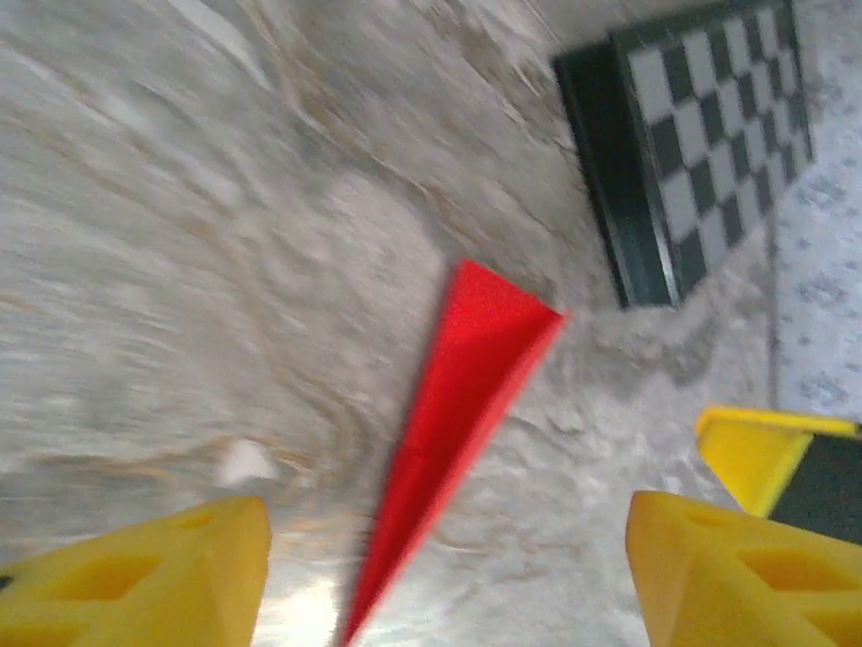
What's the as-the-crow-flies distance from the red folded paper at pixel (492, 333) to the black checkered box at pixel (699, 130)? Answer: 0.234 m.
